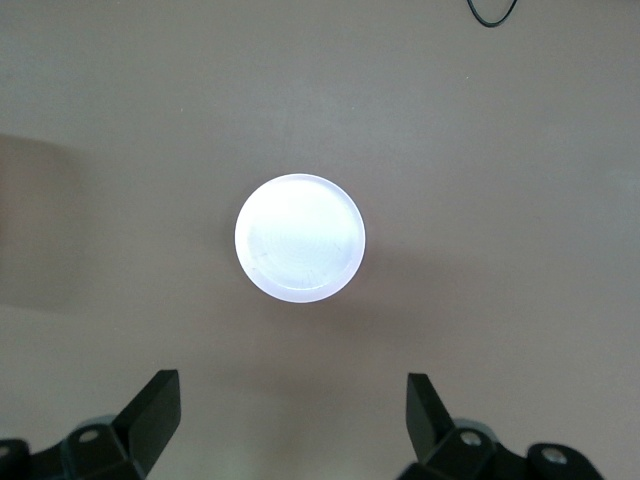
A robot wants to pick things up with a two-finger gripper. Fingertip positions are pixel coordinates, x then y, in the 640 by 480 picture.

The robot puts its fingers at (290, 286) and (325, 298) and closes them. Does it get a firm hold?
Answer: No

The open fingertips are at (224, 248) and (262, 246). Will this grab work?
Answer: Yes

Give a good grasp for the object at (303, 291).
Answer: [[303, 274], [311, 309]]

